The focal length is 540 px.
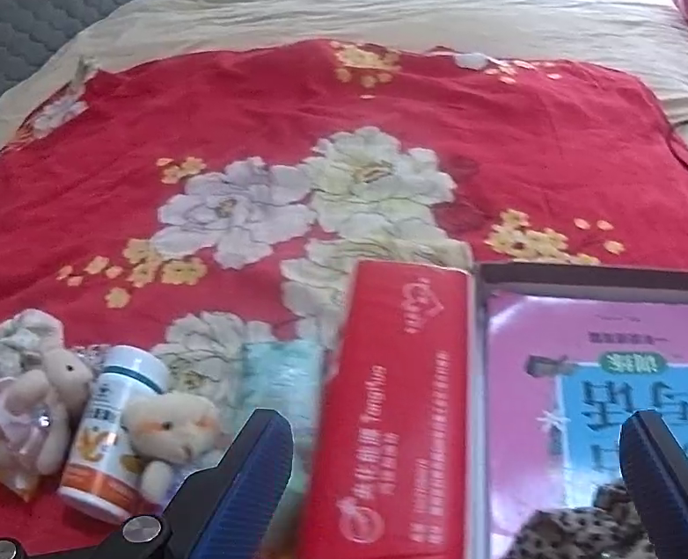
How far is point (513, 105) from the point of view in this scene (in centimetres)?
59.4

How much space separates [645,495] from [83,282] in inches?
18.18

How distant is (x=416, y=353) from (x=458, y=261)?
0.583ft

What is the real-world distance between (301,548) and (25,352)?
0.875 ft

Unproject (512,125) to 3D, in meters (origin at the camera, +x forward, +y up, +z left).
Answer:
(0.574, 0.175, -0.185)

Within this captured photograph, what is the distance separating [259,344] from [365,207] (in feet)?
0.64

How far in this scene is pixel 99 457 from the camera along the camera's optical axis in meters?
0.29

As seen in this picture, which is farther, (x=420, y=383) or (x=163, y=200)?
(x=163, y=200)

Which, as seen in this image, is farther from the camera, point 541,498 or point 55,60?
point 55,60

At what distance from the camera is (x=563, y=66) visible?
2.180ft

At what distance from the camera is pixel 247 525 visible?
3.79 inches

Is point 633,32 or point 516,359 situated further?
point 633,32

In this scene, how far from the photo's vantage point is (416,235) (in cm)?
45.9

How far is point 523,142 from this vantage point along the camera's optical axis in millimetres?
550

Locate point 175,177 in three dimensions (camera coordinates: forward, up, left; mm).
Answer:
(553, 105, 182)

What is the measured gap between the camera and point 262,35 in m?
0.84

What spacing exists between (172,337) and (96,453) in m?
0.12

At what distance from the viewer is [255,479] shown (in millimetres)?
102

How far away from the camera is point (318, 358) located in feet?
1.12

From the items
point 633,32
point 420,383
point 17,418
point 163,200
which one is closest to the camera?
point 420,383

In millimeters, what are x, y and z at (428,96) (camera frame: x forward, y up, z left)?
(621, 220, -96)

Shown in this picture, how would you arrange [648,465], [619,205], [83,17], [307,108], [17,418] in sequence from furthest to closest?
[83,17] > [307,108] > [619,205] > [17,418] > [648,465]

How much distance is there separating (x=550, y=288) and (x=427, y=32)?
23.32 inches
